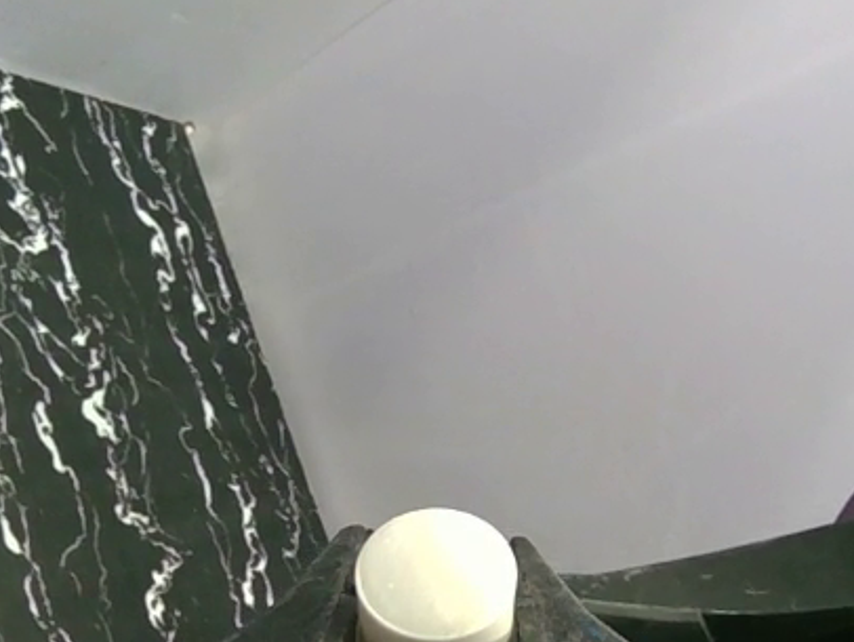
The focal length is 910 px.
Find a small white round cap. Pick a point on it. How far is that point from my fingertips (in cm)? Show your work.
Where the fingertips would meet: pixel (436, 546), depth: about 14.9 cm
Small white round cap: pixel (438, 560), depth: about 9.9 cm
Forward = object depth - fingertip depth = 9.9 - 14.9 = -5.0 cm
Right of the fingertips: about 0.1 cm
Down from the fingertips: about -0.4 cm
Total distance = sqrt(forward^2 + right^2 + down^2) = sqrt((-5.0)^2 + 0.1^2 + (-0.4)^2) = 5.0 cm
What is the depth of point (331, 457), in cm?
92.1
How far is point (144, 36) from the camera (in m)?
0.760
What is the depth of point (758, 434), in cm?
74.5
